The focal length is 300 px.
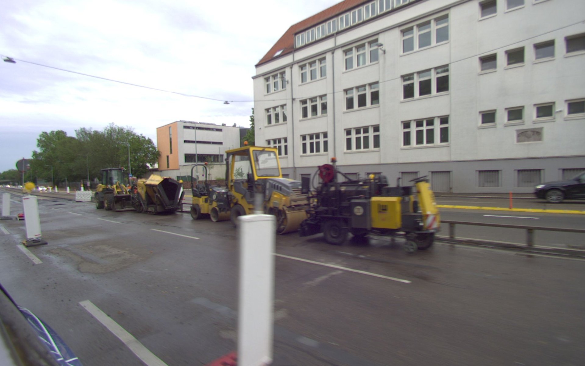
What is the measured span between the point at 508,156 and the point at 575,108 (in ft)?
14.0

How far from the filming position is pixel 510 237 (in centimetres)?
760

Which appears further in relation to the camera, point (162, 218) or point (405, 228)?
point (162, 218)

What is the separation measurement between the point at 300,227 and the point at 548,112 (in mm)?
20974

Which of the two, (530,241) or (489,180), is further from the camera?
(489,180)

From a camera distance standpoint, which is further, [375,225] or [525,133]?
[525,133]

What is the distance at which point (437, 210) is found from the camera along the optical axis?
20.6 feet

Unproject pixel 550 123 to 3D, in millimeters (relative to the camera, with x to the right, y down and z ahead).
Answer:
(16479, -3587, 19098)

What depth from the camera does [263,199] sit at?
390 inches

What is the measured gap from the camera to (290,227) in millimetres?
8783

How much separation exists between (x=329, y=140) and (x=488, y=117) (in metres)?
13.6

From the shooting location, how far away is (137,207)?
16945mm

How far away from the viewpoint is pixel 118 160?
7990 centimetres

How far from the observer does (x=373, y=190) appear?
282 inches

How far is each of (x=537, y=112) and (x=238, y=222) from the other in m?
21.0

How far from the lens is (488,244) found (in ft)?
22.4

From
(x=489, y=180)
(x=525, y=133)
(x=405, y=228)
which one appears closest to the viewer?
(x=405, y=228)

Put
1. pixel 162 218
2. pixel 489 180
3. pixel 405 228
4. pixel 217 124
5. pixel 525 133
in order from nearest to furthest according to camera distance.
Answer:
1. pixel 405 228
2. pixel 162 218
3. pixel 525 133
4. pixel 489 180
5. pixel 217 124

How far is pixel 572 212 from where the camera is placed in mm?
10434

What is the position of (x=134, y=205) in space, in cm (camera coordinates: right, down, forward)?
(-871, 127, 1722)

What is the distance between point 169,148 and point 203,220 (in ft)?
204

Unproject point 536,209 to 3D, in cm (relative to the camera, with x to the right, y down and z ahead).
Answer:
(913, 99, 1117)

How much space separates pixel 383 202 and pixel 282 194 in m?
3.13
